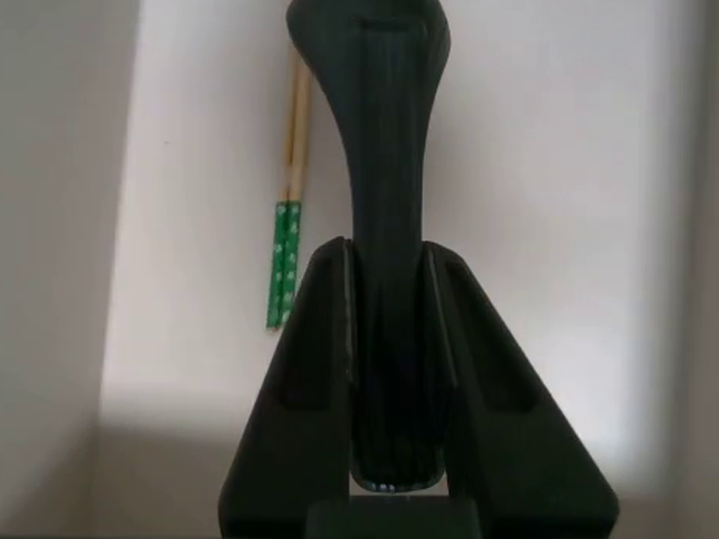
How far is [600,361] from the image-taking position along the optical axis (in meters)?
0.286

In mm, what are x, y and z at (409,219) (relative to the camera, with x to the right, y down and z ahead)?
(12, -12, 126)

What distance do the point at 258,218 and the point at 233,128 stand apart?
0.056 m

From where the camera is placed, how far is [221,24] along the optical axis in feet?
0.995

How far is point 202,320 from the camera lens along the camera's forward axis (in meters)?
0.294

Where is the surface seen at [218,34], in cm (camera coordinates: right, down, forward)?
(-8.5, -14.1, 30.2)

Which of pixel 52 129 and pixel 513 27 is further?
pixel 513 27

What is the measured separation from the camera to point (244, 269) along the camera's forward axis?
29.5 cm

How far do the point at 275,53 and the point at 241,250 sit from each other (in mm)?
121

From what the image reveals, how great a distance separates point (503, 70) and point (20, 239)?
269mm

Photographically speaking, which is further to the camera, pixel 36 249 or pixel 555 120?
pixel 555 120

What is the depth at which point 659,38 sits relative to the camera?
29.9 cm

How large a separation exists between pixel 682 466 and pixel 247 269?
10.40 inches

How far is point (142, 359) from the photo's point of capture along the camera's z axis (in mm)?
294

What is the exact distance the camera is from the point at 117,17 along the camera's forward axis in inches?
10.83

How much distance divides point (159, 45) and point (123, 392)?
0.206m

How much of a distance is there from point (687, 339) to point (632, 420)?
0.054 meters

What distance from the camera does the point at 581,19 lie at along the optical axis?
0.300m

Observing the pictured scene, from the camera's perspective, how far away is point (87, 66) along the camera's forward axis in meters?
0.254

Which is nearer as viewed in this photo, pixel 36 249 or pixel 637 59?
pixel 36 249

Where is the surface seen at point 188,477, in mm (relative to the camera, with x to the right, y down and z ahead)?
(-99, 120, 290)
